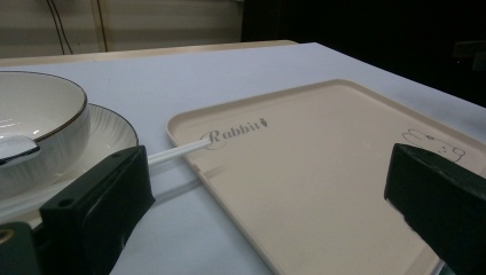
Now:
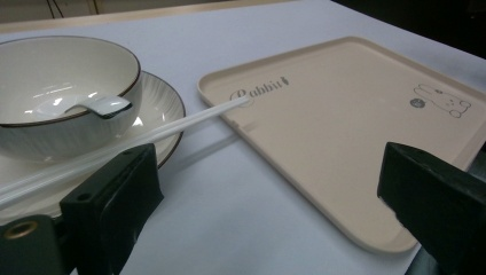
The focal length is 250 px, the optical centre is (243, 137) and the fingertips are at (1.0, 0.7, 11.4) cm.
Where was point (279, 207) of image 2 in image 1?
[230, 272]
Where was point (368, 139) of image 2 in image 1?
[347, 188]
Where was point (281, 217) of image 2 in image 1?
out of view
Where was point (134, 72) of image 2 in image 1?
[79, 106]
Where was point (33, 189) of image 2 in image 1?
out of view
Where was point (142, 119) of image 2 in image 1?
[88, 157]
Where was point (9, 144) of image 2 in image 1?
out of view
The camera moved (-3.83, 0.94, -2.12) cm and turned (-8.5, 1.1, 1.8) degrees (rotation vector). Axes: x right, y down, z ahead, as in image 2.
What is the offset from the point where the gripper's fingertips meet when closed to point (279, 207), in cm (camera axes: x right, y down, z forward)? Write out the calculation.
In image 1: (230, 272)
Lens distortion: small
Without the rotation = (230, 272) rotated by (8.5, -1.1, -1.8) degrees = (230, 228)
Parallax in x = 230 − 279 = -49 px
Pixels from centre = 230 − 243 = -13 px
Depth = (focal length × move right − pixels from centre × move ahead) / parallax = (250 × (-3.83) − (-13) × (-2.12)) / (-49) = (-957.5 − 27.56) / (-49) = -985.06 / (-49) = 20.1 cm
Right of the camera = (x − centre x) × depth / focal length = (279 − 243) × 20.1 / 250 = 2.9 cm
Down from the camera = (y − centre y) × depth / focal length = (207 − 137) × 20.1 / 250 = 5.6 cm
From the fingertips = (right, down, depth) − fingertips = (2.9, 5.6, 20.1) − (1.0, 0.7, 11.4) = (1.9, 4.9, 8.7) cm
Between the fingers? no
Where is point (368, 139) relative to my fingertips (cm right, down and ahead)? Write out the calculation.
In image 1: (347, 188)
Lens distortion: small
Without the rotation = (347, 188) rotated by (8.5, -1.1, -1.8) degrees = (341, 147)
Parallax in x = 341 − 368 = -27 px
Pixels from centre = 341 − 243 = 98 px
Depth = (focal length × move right − pixels from centre × move ahead) / parallax = (250 × (-3.83) − 98 × (-2.12)) / (-27) = (-957.5 − (-207.76)) / (-27) = -749.74 / (-27) = 27.8 cm
Right of the camera = (x − centre x) × depth / focal length = (368 − 243) × 27.8 / 250 = 13.9 cm
Down from the camera = (y − centre y) × depth / focal length = (139 − 137) × 27.8 / 250 = 0.2 cm
From the fingertips = (right, down, depth) − fingertips = (13.9, 0.2, 27.8) − (1.0, 0.7, 11.4) = (12.9, -0.5, 16.4) cm
Between the fingers? no
